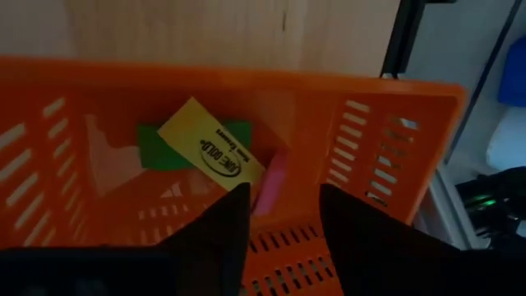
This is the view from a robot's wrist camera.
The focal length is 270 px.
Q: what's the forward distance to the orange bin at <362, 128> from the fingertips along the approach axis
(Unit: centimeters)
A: 3.8 centimeters
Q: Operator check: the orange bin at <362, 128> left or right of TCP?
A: Right
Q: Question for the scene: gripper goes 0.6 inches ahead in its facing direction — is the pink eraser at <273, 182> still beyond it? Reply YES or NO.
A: YES
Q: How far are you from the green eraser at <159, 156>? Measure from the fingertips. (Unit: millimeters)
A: 61 millimeters
